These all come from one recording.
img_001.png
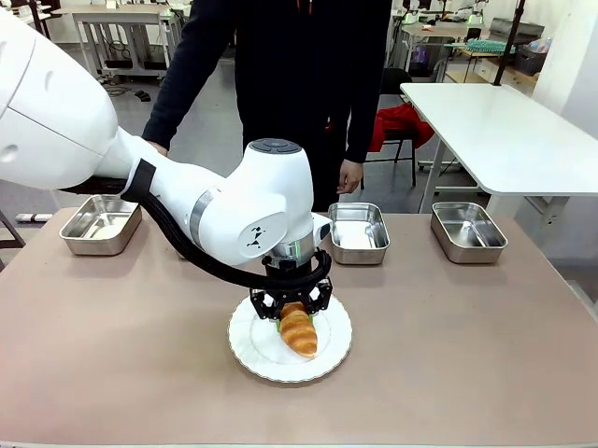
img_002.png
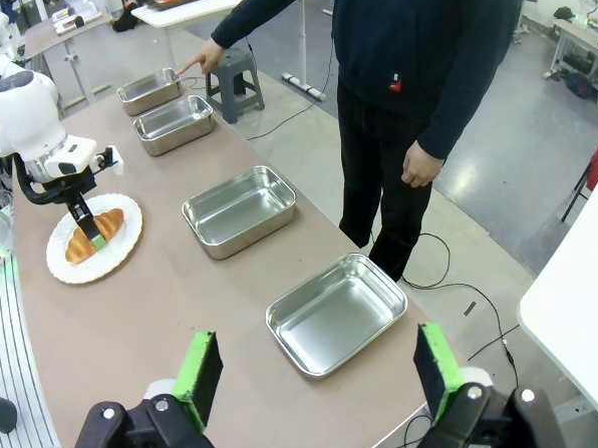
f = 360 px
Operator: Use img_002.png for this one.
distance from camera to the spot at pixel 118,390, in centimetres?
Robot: 45.9 cm
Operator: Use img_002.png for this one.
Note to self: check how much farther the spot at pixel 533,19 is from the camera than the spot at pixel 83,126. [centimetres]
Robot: 291.1 cm
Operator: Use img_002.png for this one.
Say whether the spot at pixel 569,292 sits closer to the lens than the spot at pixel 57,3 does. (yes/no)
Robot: yes
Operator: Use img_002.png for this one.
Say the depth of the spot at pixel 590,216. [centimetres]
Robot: 65.5 cm
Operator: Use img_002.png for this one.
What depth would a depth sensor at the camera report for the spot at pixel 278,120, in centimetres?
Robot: 243.7 cm
